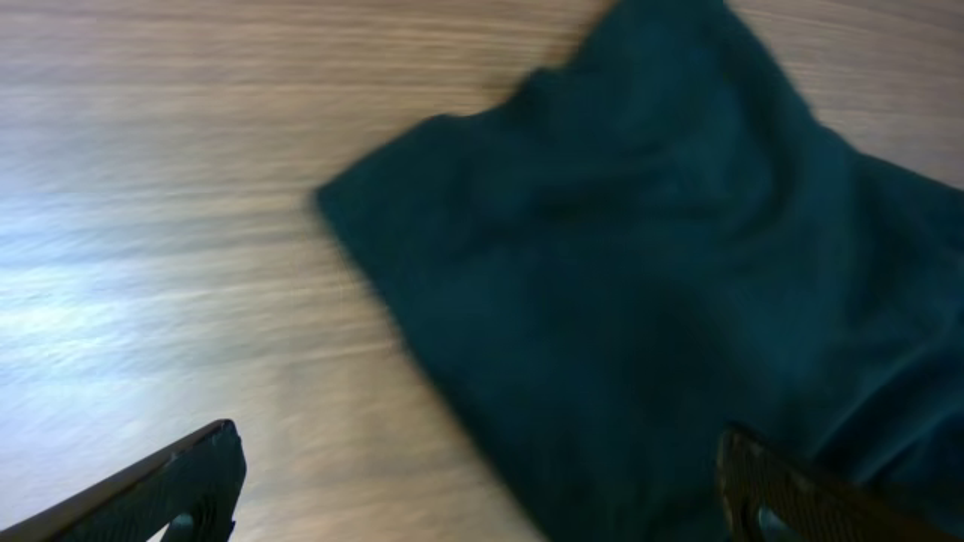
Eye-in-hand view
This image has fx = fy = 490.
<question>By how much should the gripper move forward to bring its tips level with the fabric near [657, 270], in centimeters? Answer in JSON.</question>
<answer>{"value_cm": 14.5}</answer>
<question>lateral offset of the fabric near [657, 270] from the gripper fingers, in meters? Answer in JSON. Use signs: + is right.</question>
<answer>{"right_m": 0.086}</answer>
